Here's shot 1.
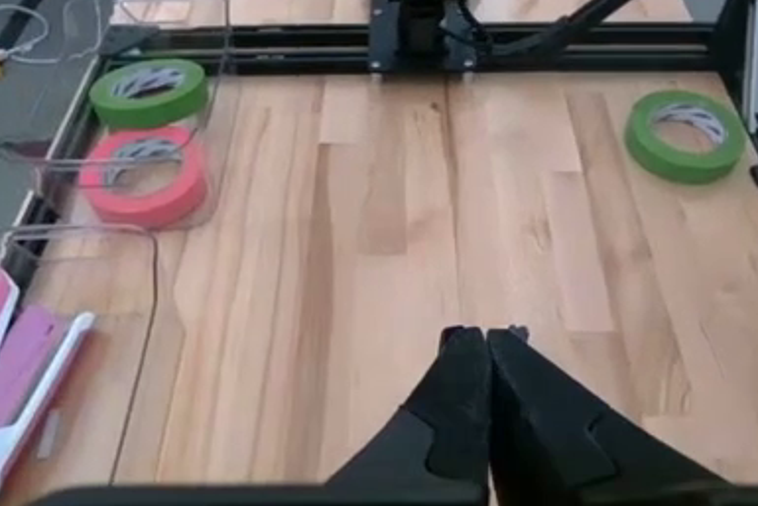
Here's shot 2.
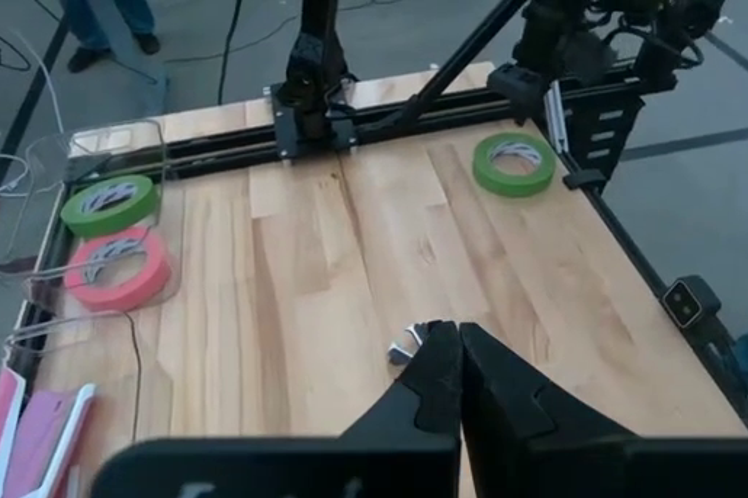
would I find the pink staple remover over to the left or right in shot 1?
Left
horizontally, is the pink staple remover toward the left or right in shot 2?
Left
